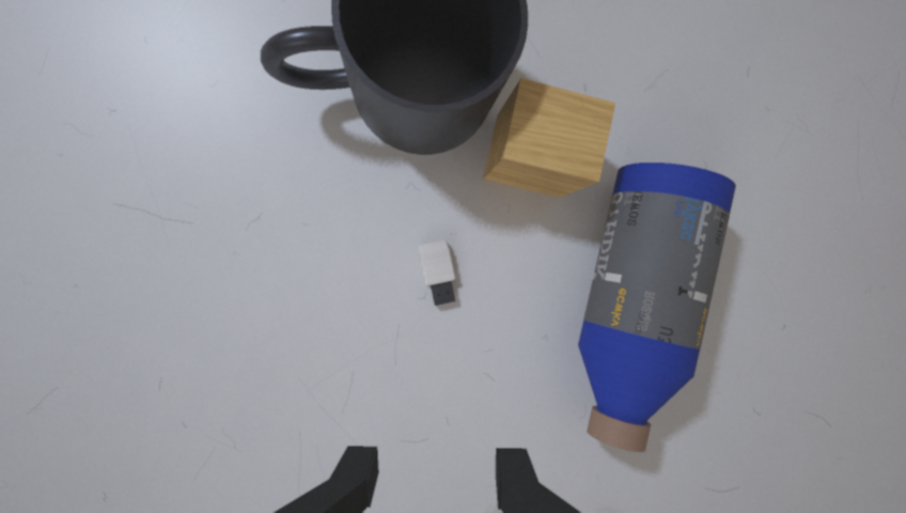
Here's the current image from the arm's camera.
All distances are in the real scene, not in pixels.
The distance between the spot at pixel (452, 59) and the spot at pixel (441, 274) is 0.121 m.
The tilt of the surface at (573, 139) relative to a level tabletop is 0°.
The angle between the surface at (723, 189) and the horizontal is 25°.
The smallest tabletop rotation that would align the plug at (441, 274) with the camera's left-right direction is 78°.
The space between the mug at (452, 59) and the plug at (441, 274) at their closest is 0.049 m.
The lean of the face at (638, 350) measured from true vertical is 64°.
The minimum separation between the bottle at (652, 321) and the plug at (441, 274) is 0.070 m.
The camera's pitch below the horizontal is 84°.
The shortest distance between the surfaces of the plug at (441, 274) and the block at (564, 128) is 0.042 m.
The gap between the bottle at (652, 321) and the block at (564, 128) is 0.021 m.
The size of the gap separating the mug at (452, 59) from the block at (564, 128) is 0.005 m.
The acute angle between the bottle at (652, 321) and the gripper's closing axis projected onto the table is 77°.
